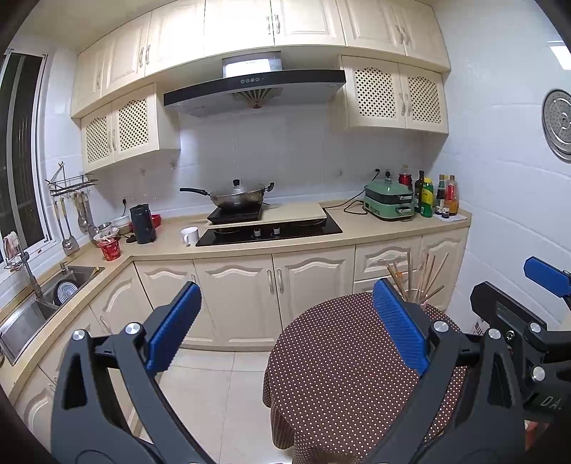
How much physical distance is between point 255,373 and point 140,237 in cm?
107.4

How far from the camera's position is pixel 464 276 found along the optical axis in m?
1.070

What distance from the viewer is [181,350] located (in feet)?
3.991

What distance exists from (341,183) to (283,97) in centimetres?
69.8

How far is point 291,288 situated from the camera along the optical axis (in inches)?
42.48

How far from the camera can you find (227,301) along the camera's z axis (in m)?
1.096

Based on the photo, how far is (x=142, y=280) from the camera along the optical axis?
1048 mm

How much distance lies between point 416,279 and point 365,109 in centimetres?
101.9

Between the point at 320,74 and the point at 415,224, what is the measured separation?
90.7 centimetres

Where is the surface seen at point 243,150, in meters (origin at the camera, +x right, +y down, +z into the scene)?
(-0.291, -0.466, 1.413)

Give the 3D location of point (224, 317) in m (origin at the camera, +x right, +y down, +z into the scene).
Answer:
(-0.352, 0.554, 1.133)

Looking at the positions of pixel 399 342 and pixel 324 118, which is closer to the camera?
pixel 399 342

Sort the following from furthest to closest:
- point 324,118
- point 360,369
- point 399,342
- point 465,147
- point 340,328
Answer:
point 324,118
point 465,147
point 340,328
point 360,369
point 399,342

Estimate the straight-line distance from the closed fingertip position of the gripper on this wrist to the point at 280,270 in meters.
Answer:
0.936

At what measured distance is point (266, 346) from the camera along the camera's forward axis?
1222mm

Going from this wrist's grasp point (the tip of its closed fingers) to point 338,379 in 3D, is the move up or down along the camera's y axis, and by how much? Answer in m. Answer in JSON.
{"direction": "down", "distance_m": 0.343}

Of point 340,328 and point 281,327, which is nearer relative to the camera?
point 340,328

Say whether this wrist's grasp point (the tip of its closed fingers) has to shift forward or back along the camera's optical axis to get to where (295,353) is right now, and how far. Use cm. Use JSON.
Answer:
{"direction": "forward", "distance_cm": 38.1}

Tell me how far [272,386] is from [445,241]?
1.177 meters

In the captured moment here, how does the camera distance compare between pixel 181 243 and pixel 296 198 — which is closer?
pixel 181 243

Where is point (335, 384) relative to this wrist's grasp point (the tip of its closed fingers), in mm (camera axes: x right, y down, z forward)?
(114, 347, 270)

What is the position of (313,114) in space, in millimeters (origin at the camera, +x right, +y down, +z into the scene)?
(182, -707, 1350)

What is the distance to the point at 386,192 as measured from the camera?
1.124m

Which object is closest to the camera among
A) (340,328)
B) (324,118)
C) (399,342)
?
(399,342)

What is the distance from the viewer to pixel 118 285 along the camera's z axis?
0.844 meters

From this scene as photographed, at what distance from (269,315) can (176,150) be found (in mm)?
1221

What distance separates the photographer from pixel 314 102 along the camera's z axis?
1.315m
